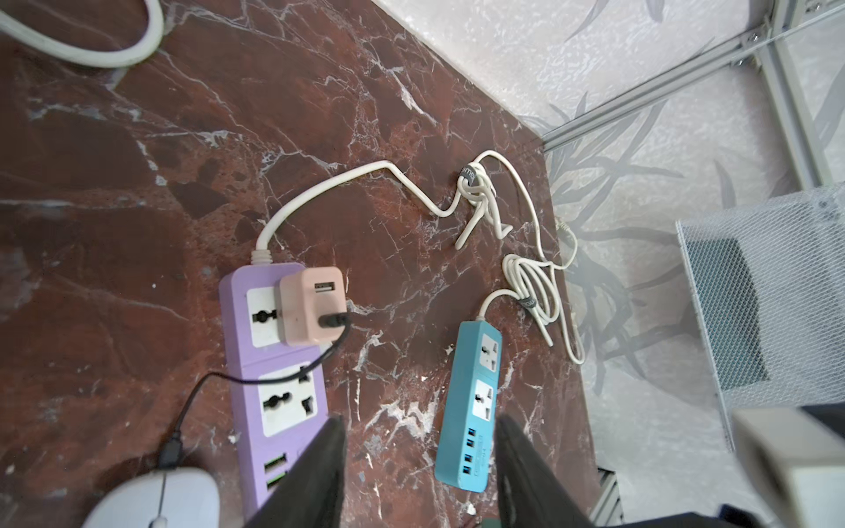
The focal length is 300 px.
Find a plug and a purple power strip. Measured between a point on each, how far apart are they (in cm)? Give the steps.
Plug: at (312, 298), depth ≈ 16.5 cm
Purple power strip: at (253, 361), depth ≈ 17.9 cm
Offset in the image plane ≈ 5.5 cm
Depth offset = 17.9 - 16.5 = 1.4 cm
Total distance = √(offset in the image plane² + depth offset²) = √(5.5² + 1.4²) = 5.7 cm
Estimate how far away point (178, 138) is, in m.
0.197
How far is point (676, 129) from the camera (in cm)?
60.1
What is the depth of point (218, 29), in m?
0.228
